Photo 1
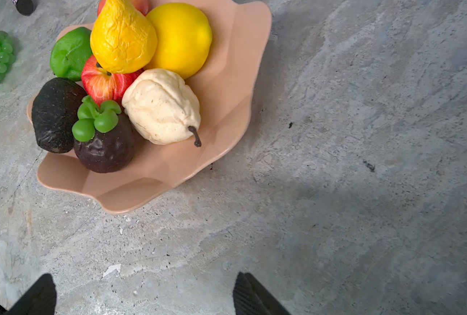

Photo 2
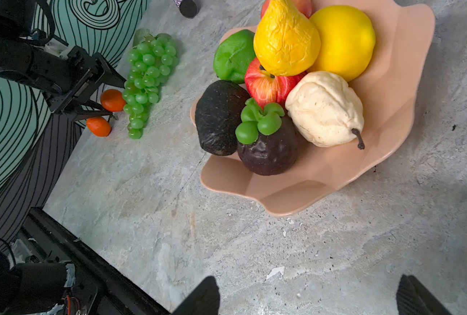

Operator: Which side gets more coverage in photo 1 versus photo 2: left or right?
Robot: Right
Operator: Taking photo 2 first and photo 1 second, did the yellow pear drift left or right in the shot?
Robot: Left
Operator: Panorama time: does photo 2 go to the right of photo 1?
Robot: No
